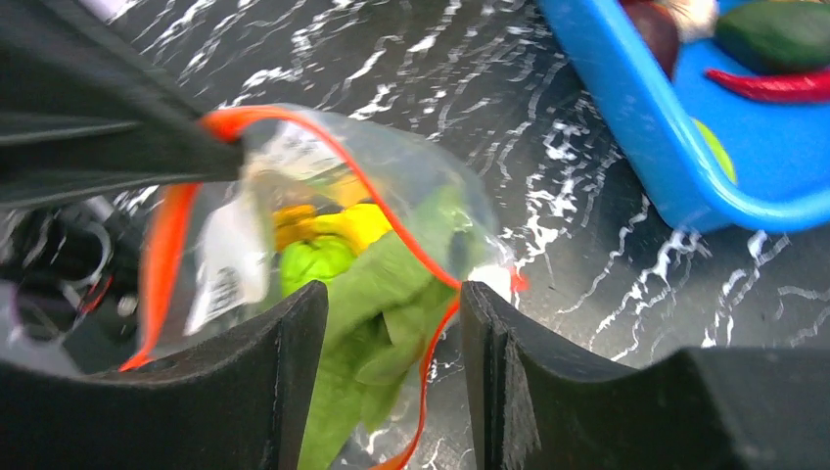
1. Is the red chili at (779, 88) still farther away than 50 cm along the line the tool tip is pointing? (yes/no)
No
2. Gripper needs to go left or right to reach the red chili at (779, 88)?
Right
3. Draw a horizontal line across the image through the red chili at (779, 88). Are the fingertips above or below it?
Below
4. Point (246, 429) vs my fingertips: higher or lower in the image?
Lower
